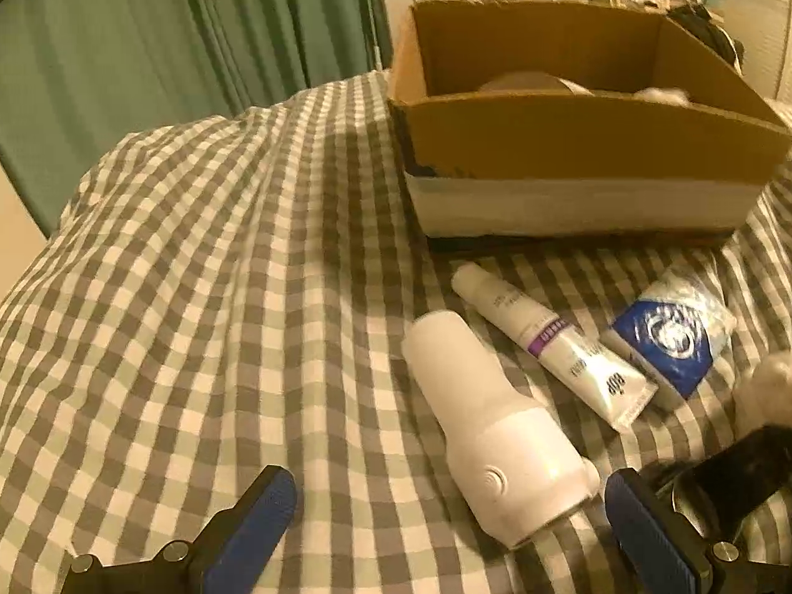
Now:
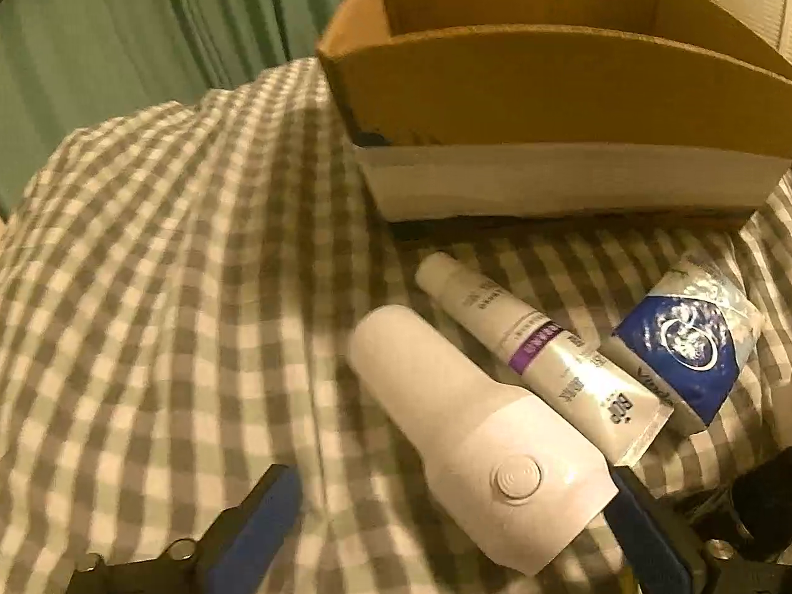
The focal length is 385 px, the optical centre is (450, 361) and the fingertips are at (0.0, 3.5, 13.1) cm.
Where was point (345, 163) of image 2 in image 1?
[387, 185]
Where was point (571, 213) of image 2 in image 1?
[578, 234]
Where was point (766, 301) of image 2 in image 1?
[742, 307]
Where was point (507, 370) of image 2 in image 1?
[526, 355]
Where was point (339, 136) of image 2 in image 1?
[380, 160]
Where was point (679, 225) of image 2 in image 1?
[668, 244]
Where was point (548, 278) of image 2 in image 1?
[557, 285]
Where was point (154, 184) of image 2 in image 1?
[213, 192]
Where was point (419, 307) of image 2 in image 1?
[454, 307]
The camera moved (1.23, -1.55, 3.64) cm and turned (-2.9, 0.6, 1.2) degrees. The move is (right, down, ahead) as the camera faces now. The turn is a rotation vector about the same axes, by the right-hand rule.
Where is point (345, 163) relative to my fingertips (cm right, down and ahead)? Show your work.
Same point in image 1: (387, 185)
Lens distortion: too large to triangulate
Estimated depth ~ 19.1 cm
Right of the camera ~ -6.0 cm
Down from the camera ~ -11.2 cm
Offset = (right, down, depth) - fingertips = (-6.0, -11.2, 19.1) - (0.0, 3.5, 13.1) = (-6.0, -14.7, 6.0) cm
If I closed now, would that point be between the fingertips? no
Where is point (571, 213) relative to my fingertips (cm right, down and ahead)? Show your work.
Same point in image 1: (578, 234)
Lens distortion: too large to triangulate
Estimated depth ~ 15.8 cm
Right of the camera ~ 5.4 cm
Down from the camera ~ -6.6 cm
Offset = (right, down, depth) - fingertips = (5.4, -6.6, 15.8) - (0.0, 3.5, 13.1) = (5.4, -10.1, 2.7) cm
If I closed now, would that point be between the fingertips? no
